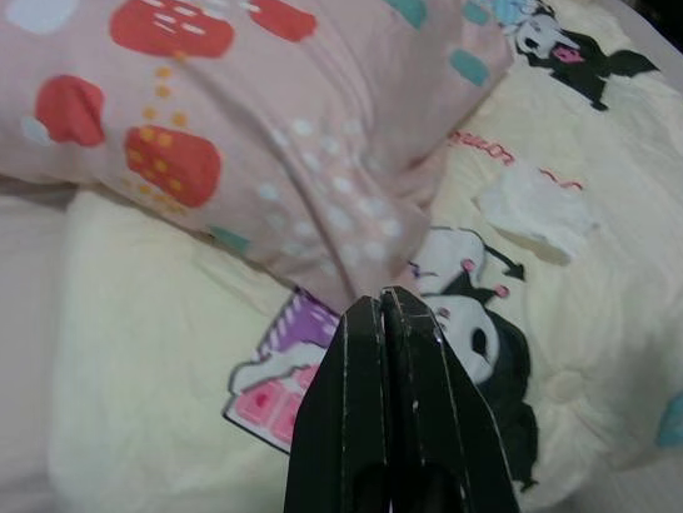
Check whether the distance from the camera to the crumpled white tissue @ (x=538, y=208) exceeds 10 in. Yes
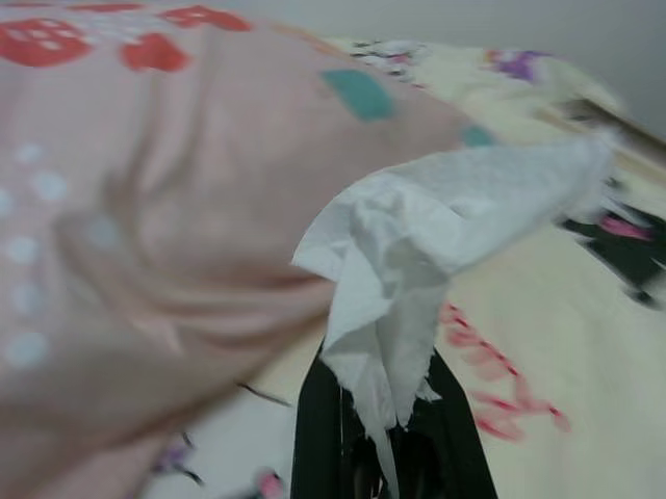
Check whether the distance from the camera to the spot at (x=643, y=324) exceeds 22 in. No
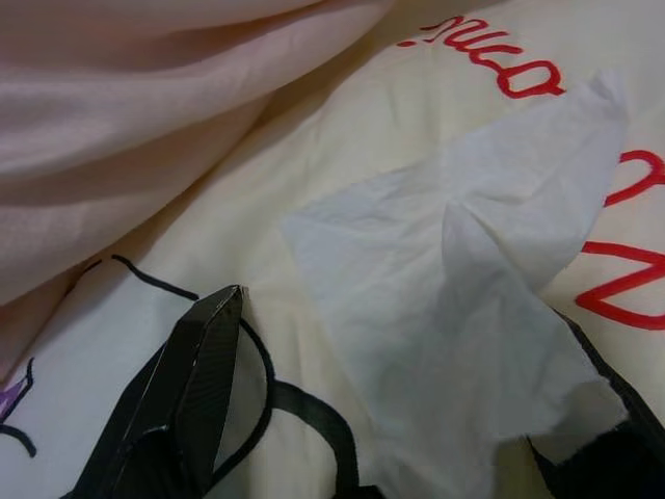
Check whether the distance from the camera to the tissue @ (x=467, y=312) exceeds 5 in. No
